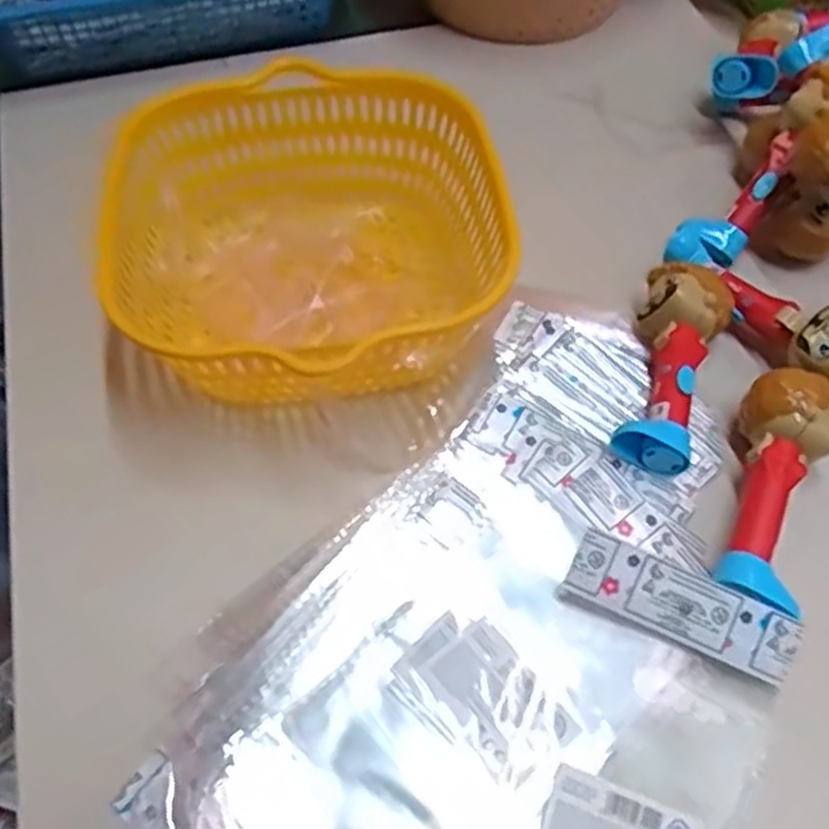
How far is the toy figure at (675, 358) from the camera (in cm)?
41.0
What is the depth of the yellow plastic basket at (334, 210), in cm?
42.9
